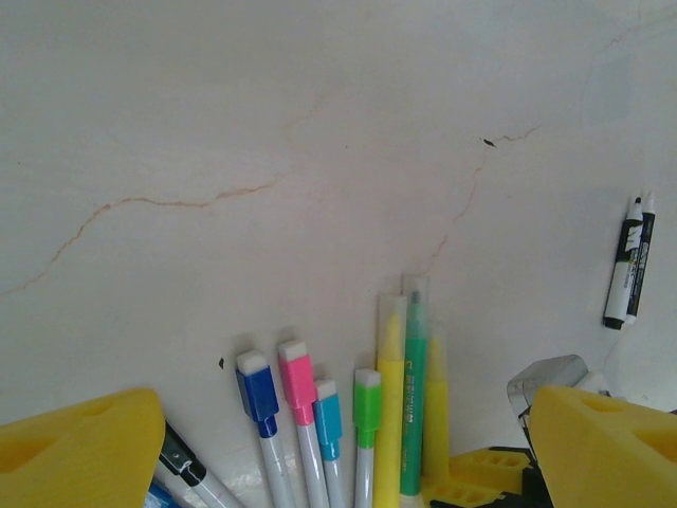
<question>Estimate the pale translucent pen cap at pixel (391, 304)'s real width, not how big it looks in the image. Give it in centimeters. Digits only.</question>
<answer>1.6</answer>
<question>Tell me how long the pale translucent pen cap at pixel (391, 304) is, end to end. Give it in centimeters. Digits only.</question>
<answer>3.7</answer>
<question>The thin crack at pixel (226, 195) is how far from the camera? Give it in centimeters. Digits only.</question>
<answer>18.3</answer>
